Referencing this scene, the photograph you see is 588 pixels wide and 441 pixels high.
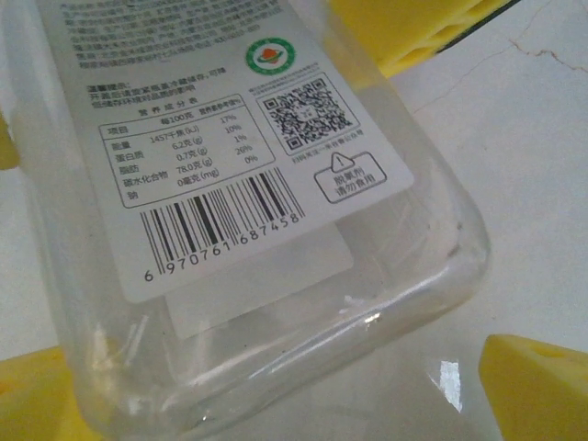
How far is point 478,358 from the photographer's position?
0.11 metres

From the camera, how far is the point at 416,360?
0.11 meters

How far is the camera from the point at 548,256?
0.430 ft

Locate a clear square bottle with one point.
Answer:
(239, 184)

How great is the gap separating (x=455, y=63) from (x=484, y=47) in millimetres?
22

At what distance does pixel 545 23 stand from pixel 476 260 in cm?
15.1

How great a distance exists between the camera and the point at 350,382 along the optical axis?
107 mm

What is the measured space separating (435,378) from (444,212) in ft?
0.19

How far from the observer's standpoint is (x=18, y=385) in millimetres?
68

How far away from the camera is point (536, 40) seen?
18.3 centimetres

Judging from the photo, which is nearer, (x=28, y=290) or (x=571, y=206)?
(x=28, y=290)

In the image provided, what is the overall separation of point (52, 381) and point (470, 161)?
0.498 feet

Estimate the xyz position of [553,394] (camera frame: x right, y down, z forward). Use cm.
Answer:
(5.0, 3.4, 6.9)

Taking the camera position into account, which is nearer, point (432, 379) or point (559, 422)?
point (559, 422)

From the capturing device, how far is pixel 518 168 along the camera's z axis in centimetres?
14.7

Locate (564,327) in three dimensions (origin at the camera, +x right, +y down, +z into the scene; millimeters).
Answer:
(91, 36, 120)

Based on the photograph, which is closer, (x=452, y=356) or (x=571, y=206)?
(x=452, y=356)

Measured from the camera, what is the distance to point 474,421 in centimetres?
10.5
